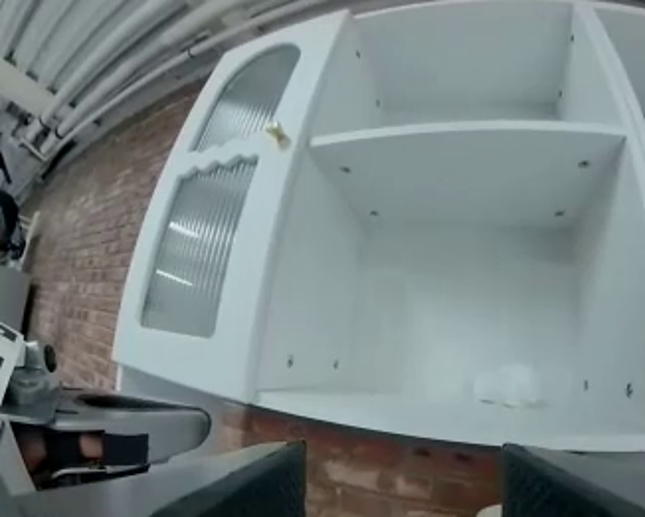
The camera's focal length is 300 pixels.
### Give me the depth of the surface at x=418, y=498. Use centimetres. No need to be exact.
42 cm

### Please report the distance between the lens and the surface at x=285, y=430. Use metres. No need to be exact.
0.59 m

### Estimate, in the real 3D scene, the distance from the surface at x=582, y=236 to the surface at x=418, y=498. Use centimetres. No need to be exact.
54 cm

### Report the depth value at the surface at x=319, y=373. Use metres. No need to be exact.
0.42 m

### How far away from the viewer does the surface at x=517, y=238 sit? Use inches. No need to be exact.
17 in

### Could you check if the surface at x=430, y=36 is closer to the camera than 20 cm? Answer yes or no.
No

